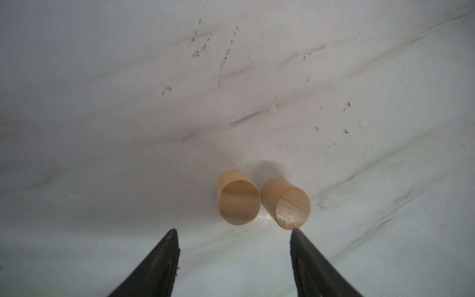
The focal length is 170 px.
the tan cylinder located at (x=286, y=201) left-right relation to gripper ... Right.
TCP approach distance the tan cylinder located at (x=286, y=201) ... 2.8 cm.
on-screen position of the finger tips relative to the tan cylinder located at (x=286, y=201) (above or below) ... Below.
